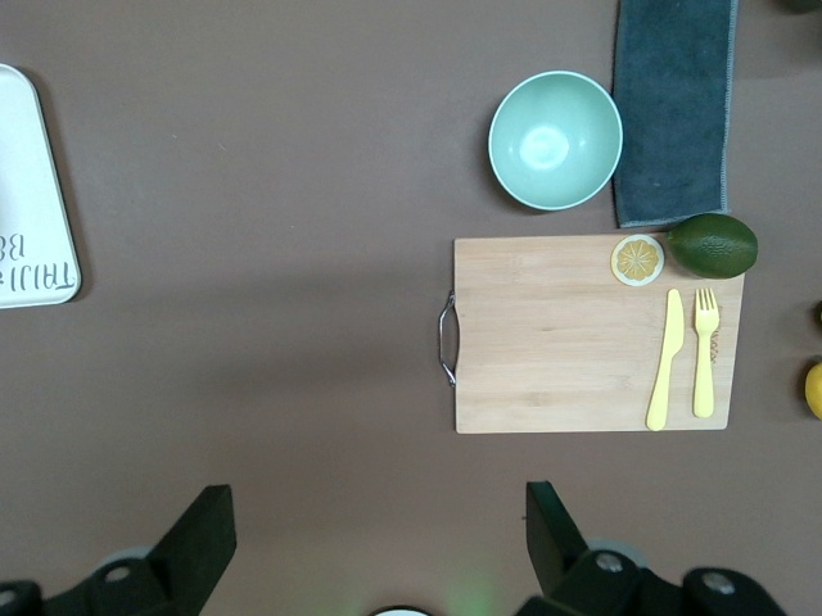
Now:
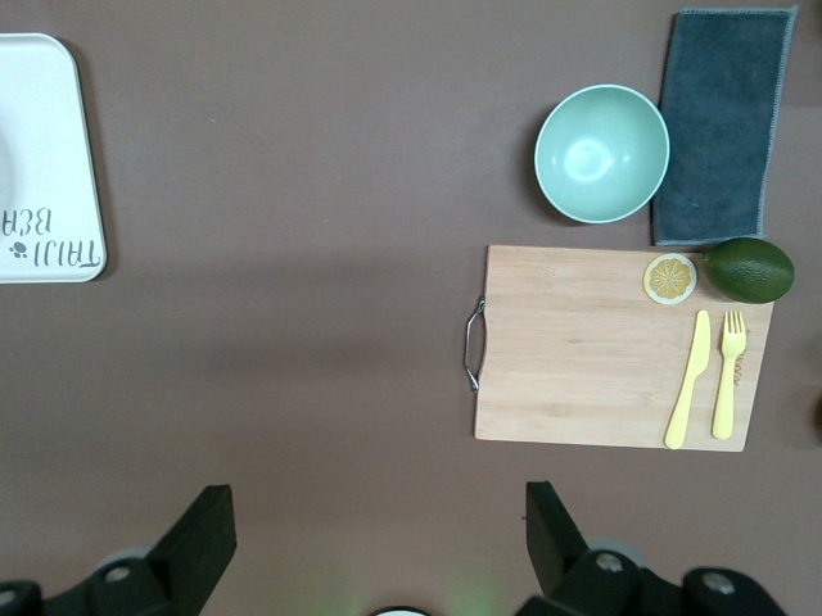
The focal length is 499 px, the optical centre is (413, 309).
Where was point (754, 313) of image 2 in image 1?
[725, 289]
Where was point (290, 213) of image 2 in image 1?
[256, 222]
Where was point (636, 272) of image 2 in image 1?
[603, 256]
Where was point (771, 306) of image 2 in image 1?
[741, 280]
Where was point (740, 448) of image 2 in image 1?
[723, 425]
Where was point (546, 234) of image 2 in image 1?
[510, 224]
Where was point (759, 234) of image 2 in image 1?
[724, 209]
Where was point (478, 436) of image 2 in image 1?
[459, 431]
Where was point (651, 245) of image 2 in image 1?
[616, 228]
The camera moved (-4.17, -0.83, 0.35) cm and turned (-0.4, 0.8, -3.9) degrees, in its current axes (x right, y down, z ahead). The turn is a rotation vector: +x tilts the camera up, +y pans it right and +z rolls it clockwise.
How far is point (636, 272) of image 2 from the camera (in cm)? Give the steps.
Same point in image 1: (603, 256)
Lens distortion: small
Without the rotation = (603, 256) rotated by (0.4, -0.8, 3.9) degrees = (598, 266)
Parallax in x = 598 - 636 = -38 px
Pixels from centre = 598 - 413 = 185 px
Depth = (focal length × move right - pixels from centre × move ahead) / parallax = (499 × (-4.17) - 185 × 0.35) / (-38) = (-2080.83 - 64.75) / (-38) = -2145.58 / (-38) = 56.5 cm
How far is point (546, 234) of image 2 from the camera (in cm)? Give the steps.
Same point in image 1: (510, 224)
Lens distortion: small
Without the rotation = (510, 224) rotated by (0.4, -0.8, 3.9) degrees = (509, 227)
Parallax in x = 509 - 546 = -37 px
Pixels from centre = 509 - 413 = 96 px
Depth = (focal length × move right - pixels from centre × move ahead) / parallax = (499 × (-4.17) - 96 × 0.35) / (-37) = (-2080.83 - 33.6) / (-37) = -2114.43 / (-37) = 57.1 cm
